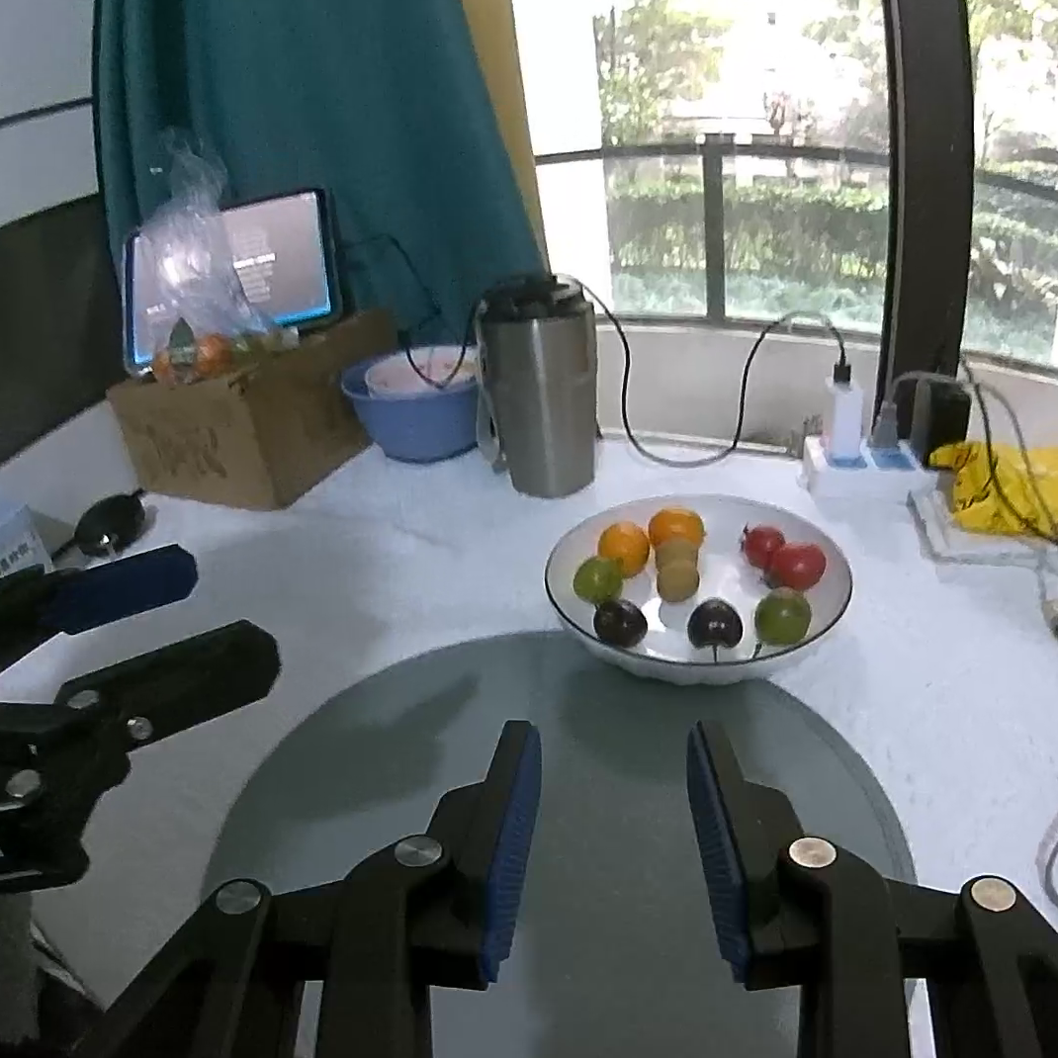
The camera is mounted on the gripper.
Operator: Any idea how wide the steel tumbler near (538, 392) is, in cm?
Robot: 9.2 cm
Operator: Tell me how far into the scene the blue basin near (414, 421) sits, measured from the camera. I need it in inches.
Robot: 20.1 in
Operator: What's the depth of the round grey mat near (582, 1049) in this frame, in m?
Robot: 0.166 m
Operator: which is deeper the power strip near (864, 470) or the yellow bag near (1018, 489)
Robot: the power strip
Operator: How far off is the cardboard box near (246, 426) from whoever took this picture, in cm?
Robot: 44.1 cm
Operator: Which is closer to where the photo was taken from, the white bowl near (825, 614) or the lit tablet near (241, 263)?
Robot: the white bowl
